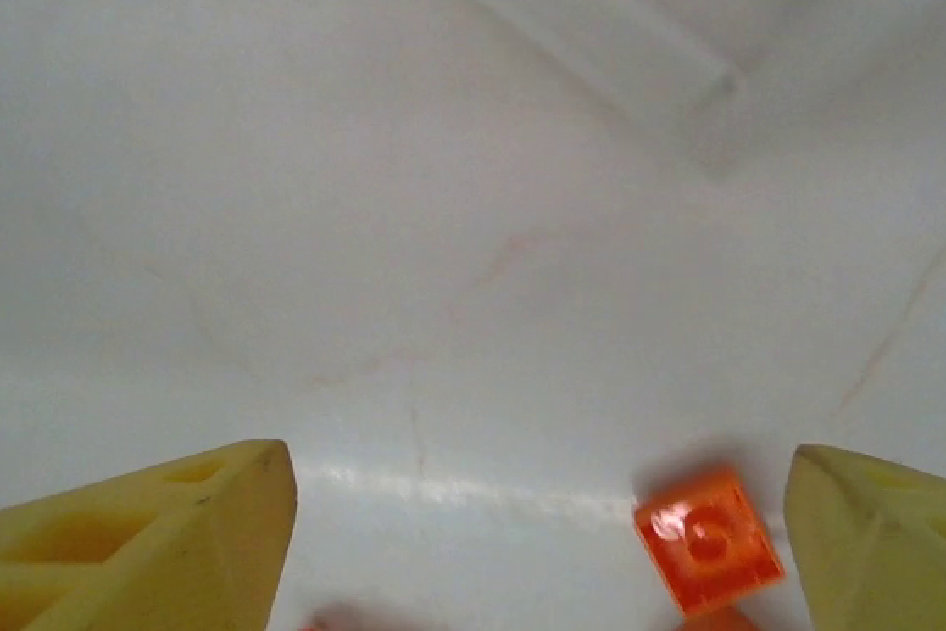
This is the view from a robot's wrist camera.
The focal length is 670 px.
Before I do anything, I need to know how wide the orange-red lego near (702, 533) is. About 3.1 centimeters.
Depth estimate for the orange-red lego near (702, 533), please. About 18.4 centimeters.
